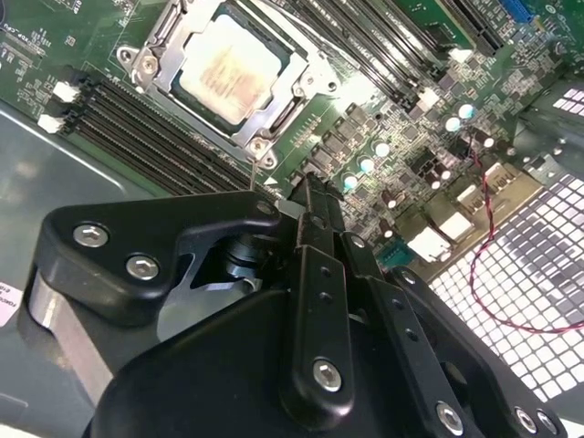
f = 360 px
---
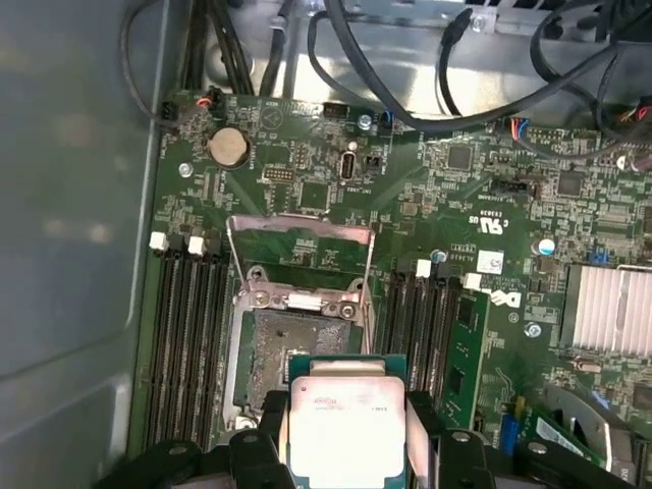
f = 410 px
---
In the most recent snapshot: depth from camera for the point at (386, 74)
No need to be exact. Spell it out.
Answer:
two hundred twenty-nine millimetres
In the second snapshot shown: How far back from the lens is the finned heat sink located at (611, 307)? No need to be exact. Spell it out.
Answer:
two hundred one millimetres
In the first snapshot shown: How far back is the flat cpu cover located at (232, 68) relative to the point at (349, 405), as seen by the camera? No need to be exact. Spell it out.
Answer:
one hundred twenty-four millimetres
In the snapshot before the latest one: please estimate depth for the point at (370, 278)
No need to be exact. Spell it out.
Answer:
one hundred millimetres
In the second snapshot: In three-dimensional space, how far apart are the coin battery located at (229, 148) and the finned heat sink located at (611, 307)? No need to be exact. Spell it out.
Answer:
two hundred twelve millimetres
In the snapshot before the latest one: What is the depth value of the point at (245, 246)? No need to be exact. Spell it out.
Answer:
one hundred six millimetres
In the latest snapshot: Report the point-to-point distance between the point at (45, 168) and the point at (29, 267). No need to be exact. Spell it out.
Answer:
thirty-six millimetres
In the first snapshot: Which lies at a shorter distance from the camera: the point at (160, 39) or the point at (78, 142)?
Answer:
the point at (160, 39)
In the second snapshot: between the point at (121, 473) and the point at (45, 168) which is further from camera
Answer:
the point at (45, 168)
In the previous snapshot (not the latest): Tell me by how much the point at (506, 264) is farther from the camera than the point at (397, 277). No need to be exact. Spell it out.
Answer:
seventy-three millimetres
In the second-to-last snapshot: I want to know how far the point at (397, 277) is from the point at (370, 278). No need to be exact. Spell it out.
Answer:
seventeen millimetres
